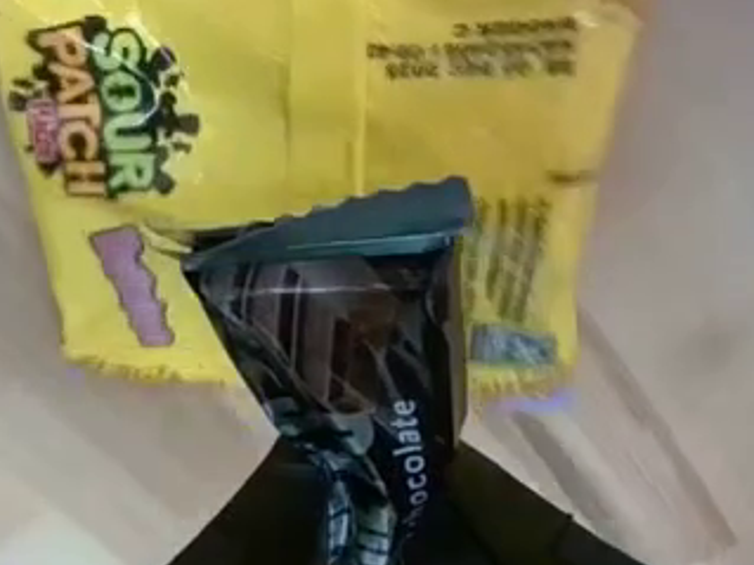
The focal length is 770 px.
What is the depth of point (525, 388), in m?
0.121
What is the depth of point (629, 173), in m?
0.113
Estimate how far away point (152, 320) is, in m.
0.117
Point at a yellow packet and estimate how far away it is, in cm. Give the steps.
Pixel: (247, 81)
Edges: (15, 138), (593, 174)
Size in the image = √((593 - 15)² + (174 - 138)²) = 579 px
True size ≈ 7.7 cm
Distance from the camera = focal length · true size / size in the image = 770 · 7.7 / 579 = 10.2 cm
